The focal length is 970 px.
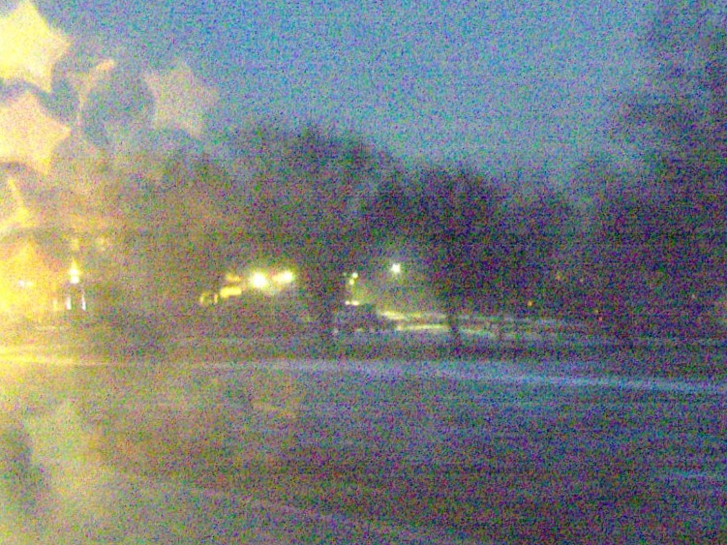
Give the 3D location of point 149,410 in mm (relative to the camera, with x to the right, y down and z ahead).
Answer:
(-3017, 1931, 14125)

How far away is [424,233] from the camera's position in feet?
131

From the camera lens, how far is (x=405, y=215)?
38.5 metres

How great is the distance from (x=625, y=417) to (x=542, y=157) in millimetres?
19725

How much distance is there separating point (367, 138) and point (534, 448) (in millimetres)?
26898

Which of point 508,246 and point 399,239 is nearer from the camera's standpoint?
point 508,246

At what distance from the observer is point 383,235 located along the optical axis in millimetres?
34041

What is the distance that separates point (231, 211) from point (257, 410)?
28.0 meters

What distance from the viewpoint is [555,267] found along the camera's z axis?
3124 centimetres

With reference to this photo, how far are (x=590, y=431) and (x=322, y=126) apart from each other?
27790 millimetres

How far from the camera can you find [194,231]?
40.2 m

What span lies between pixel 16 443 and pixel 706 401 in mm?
9715

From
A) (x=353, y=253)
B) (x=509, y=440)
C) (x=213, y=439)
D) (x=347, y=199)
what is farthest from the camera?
(x=347, y=199)

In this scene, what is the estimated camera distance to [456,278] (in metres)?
43.2

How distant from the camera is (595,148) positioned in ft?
74.0

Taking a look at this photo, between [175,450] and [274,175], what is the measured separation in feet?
83.8

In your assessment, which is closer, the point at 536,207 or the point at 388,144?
the point at 536,207

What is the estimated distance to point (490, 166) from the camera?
105 ft

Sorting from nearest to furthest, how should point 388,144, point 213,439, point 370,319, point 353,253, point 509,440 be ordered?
1. point 509,440
2. point 213,439
3. point 353,253
4. point 388,144
5. point 370,319

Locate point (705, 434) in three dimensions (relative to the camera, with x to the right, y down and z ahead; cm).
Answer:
(380, 174, 1036)

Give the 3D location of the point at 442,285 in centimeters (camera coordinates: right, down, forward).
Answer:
(407, 62, 4859)

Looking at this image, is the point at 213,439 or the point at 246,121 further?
the point at 246,121

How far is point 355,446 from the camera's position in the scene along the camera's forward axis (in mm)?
10185
